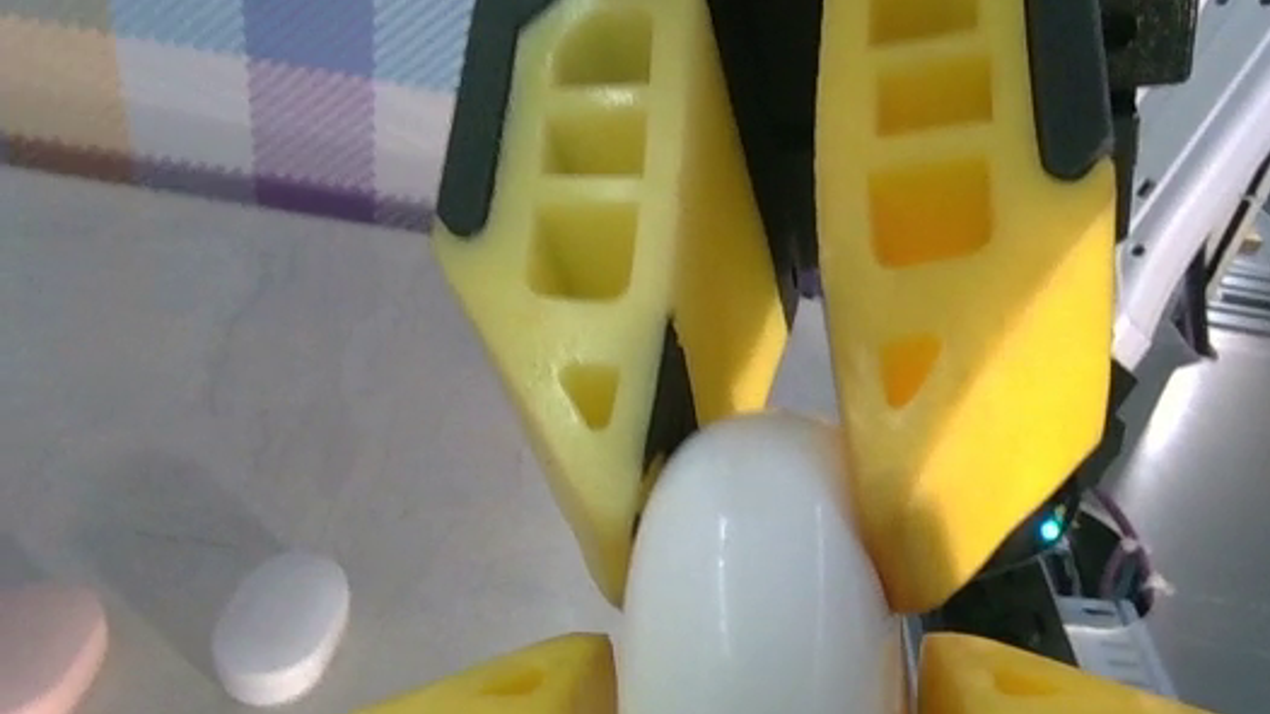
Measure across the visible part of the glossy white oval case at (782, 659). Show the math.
Physical size ≈ 2.2 cm
Opposite edges: (621, 659), (899, 659)
Apparent size = 899 − 621 = 278 px
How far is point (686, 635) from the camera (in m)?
0.067
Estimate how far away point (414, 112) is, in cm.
69.2
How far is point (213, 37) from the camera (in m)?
0.656
